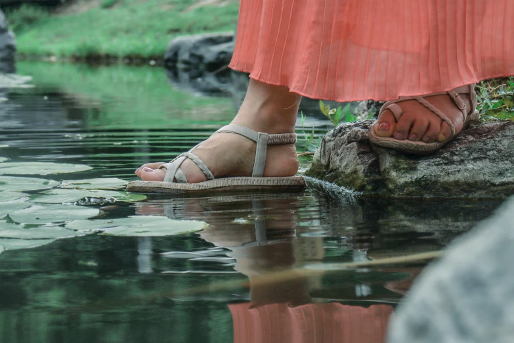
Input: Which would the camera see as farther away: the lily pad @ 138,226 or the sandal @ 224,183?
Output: sandal
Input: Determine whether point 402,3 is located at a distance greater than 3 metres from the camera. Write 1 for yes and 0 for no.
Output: 0
